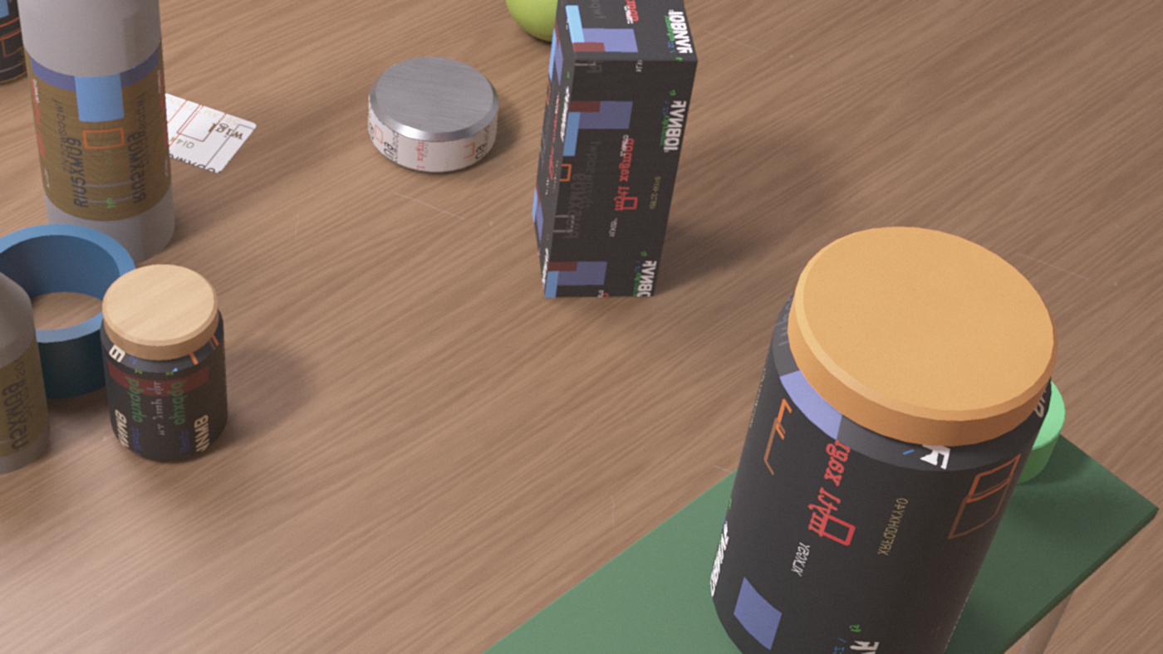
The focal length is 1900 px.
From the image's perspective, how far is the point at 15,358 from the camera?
38.84 inches

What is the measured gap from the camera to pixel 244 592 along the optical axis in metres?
1.004

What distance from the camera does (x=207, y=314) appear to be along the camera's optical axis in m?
1.004

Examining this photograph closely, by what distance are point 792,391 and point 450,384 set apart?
1.931 feet

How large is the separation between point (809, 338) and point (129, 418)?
0.586m

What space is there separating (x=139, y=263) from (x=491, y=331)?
22.0cm

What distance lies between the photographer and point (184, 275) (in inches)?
40.20

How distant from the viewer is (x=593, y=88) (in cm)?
105.6

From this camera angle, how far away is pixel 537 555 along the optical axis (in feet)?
3.412

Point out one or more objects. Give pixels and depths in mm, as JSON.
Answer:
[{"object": "can", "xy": [433, 114], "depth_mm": 1230}]

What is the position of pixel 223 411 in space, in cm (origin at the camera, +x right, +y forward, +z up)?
(-20.0, 105.8, -4.7)

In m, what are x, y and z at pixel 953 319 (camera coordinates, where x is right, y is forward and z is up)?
(0.107, 0.547, 0.002)

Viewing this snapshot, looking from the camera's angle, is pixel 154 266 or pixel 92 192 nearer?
pixel 154 266

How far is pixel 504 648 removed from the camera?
2.053 feet

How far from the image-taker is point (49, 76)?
3.450 feet

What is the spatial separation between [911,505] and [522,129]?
773 mm

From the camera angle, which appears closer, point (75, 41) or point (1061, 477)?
point (1061, 477)

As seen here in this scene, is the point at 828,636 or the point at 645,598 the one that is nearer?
the point at 828,636
